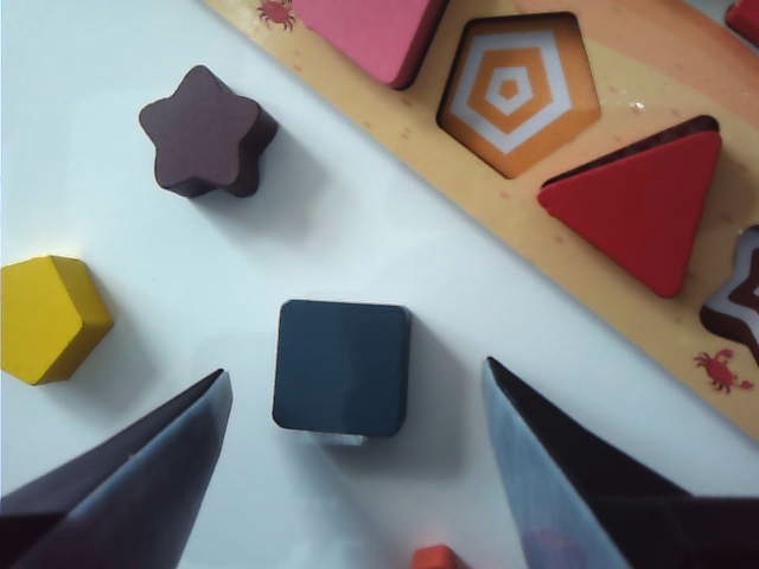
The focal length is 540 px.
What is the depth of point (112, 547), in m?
0.074
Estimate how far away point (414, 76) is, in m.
0.130
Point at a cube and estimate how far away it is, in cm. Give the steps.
Position in the image: (340, 369)
Edges: (275, 370), (408, 377)
Span in the image = sqrt((408 - 275)^2 + (377 - 370)^2) = 133 px
Actual span ≈ 3.3 cm
Distance = focal length * actual span / span in the image = 540 * 3.3 / 133 = 13.4 cm
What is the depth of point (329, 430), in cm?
13.2
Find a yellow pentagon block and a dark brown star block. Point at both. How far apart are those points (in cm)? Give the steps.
Yellow pentagon block: pixel (48, 318), depth ≈ 14.6 cm
Dark brown star block: pixel (204, 132), depth ≈ 14.1 cm
Difference in the image plane ≈ 6.5 cm
Depth difference = 14.6 - 14.1 = 0.5 cm
Distance = sqrt(difference in the image plane^2 + depth difference^2) = sqrt(6.5^2 + 0.5^2) = 6.5 cm
